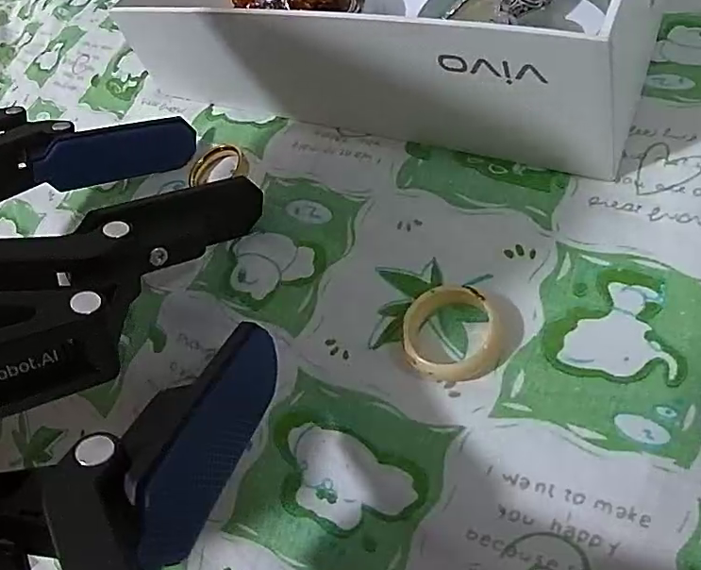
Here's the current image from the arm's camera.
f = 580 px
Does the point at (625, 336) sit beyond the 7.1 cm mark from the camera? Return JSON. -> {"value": true}
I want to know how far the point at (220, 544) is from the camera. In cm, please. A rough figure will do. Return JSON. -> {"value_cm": 13}
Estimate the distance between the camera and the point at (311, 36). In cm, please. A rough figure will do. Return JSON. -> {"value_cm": 14}
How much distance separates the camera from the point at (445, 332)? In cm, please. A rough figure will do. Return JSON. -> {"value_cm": 13}
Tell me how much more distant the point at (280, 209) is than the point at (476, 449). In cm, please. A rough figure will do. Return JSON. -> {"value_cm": 5}
